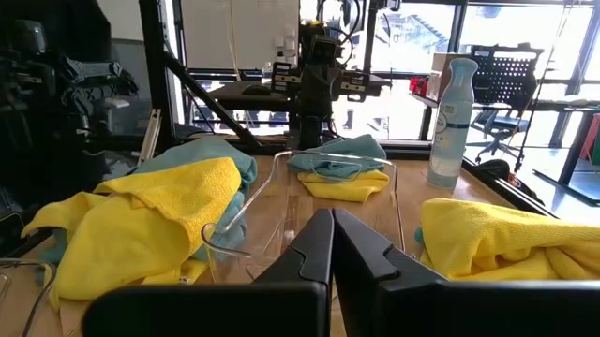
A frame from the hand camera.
**Is the yellow cloth located at (492, 242) less than 400 millimetres away from the gripper tips or not?**
yes

**Relative to my gripper, is the yellow towel located at (352, 190) on the left or the right?**
right

**How far must you still advance to be level with the yellow towel located at (352, 190)?**
~394 millimetres

